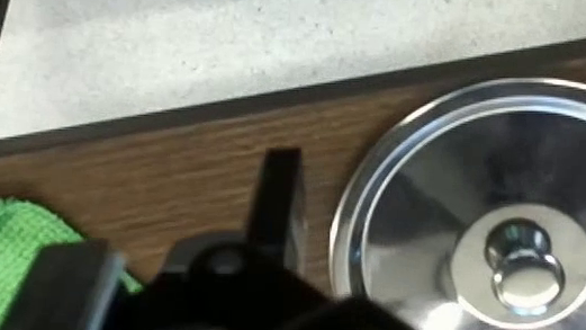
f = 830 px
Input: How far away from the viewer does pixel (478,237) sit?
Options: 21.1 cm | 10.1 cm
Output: 21.1 cm
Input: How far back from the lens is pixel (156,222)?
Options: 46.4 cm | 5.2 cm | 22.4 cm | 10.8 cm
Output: 22.4 cm
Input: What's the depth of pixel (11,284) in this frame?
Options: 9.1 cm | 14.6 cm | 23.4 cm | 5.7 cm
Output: 23.4 cm
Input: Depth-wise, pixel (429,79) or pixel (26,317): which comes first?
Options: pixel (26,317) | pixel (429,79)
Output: pixel (26,317)
